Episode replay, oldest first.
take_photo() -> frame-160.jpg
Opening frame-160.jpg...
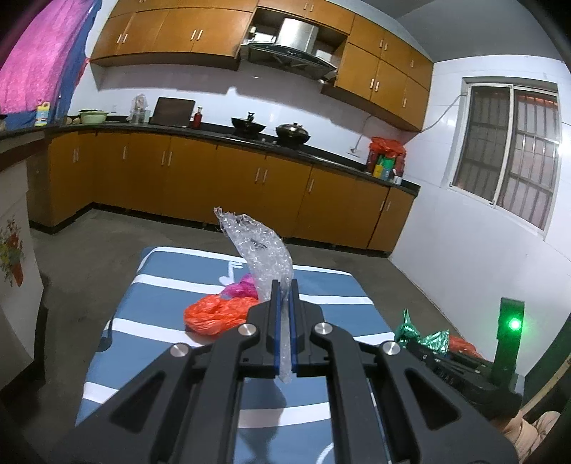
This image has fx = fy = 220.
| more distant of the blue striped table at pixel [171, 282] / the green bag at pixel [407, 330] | The blue striped table. |
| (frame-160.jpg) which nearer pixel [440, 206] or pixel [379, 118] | Pixel [440, 206]. |
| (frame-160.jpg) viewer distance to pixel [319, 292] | 50.4 centimeters. |
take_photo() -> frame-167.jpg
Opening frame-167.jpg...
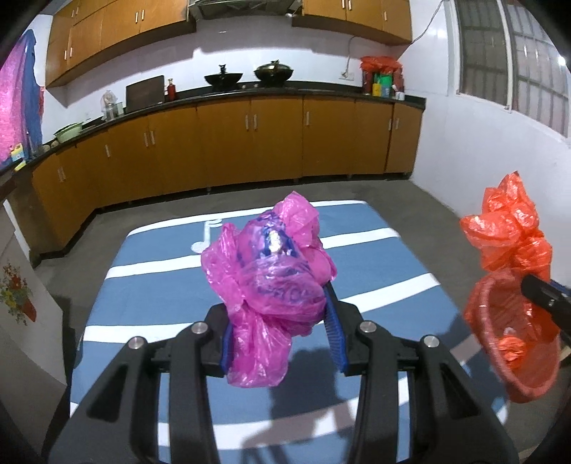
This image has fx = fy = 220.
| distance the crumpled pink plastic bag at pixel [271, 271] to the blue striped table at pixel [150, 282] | 29.4 centimeters. |
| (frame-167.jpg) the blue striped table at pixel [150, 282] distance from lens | 29.1 centimeters. |
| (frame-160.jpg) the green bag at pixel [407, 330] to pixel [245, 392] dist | 22.9 centimeters. |
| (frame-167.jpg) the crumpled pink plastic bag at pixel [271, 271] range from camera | 8.8 centimeters. |
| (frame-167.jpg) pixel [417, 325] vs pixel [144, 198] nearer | Pixel [417, 325]. |
